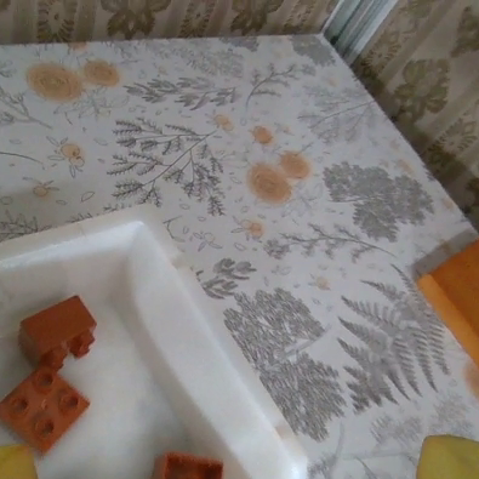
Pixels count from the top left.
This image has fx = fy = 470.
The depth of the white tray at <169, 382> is 0.262 metres.
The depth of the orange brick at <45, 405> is 0.222 metres.
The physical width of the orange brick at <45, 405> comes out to 0.031 metres.
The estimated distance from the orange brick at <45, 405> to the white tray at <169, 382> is 0.068 metres.
